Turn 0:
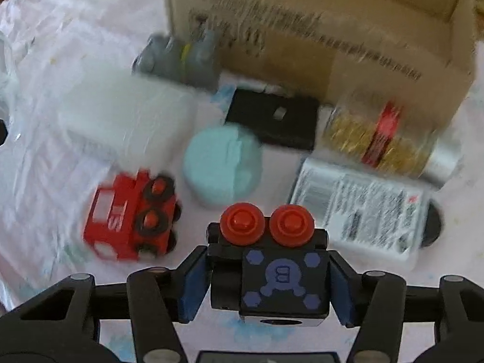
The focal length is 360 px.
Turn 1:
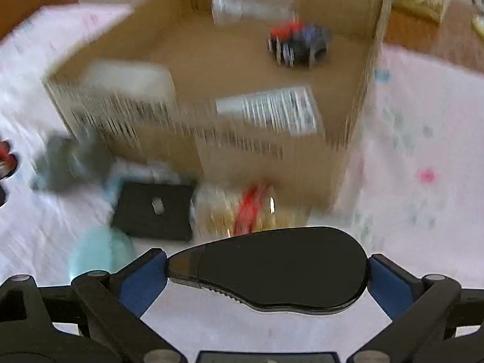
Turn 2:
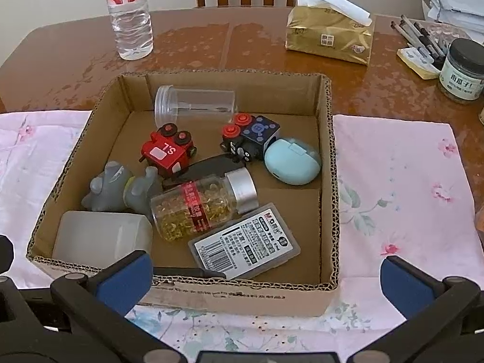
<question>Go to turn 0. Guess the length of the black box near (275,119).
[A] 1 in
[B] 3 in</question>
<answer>[B]</answer>
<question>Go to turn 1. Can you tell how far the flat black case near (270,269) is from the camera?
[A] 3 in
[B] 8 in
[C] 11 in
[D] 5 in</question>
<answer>[D]</answer>
